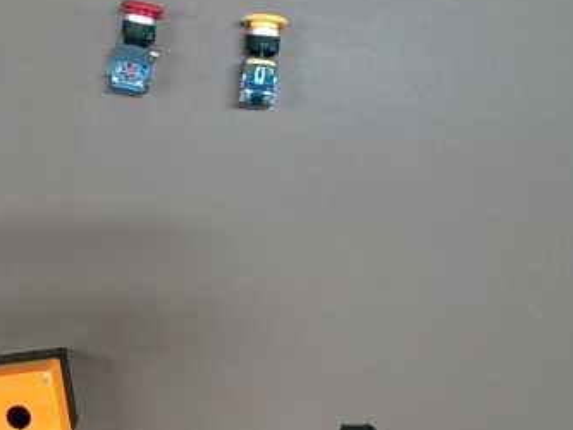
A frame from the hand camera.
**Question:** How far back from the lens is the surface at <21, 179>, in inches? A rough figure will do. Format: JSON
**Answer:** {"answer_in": 23}

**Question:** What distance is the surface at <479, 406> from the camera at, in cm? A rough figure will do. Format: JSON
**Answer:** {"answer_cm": 67}

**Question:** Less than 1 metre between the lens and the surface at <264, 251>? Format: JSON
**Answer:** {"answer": true}

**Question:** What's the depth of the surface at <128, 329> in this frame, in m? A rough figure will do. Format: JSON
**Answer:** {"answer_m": 0.62}

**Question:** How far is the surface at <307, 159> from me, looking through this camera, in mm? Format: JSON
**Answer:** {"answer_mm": 618}

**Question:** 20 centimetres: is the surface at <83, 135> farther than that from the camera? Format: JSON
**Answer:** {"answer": true}

